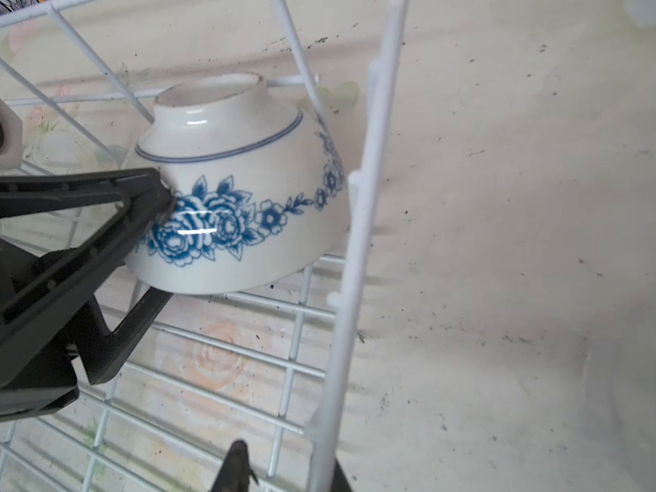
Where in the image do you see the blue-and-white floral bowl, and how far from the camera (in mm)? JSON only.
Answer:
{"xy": [246, 204], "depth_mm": 133}

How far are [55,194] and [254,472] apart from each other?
0.520ft

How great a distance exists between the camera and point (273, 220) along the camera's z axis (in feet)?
0.45

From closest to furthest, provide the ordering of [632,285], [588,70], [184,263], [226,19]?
[184,263] → [632,285] → [588,70] → [226,19]

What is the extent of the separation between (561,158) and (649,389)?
0.09m

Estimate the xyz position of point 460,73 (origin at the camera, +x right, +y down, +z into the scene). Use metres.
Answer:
(0.068, -0.086, 0.207)

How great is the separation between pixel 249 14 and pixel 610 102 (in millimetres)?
227

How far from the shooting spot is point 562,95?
0.19m

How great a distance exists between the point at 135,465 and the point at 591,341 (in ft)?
0.81

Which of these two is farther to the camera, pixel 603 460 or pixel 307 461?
pixel 307 461

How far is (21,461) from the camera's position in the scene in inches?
9.04

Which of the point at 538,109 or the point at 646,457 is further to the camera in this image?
the point at 538,109

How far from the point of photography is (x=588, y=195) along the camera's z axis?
0.18m

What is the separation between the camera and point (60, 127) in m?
0.31

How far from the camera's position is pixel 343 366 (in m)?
0.08

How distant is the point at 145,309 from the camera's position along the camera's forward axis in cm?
15.8

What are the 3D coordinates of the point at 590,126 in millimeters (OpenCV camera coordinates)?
(116, -50, 183)

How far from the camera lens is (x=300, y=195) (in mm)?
142
